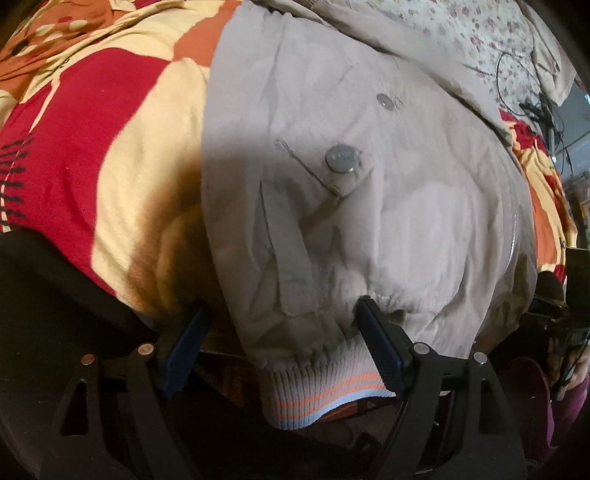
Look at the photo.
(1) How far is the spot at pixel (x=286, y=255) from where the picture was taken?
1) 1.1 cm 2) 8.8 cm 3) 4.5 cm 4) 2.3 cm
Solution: 2
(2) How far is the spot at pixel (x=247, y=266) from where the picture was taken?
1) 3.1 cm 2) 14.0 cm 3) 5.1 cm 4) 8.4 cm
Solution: 4
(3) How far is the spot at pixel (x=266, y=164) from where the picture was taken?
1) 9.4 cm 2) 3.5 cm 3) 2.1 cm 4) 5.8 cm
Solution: 1
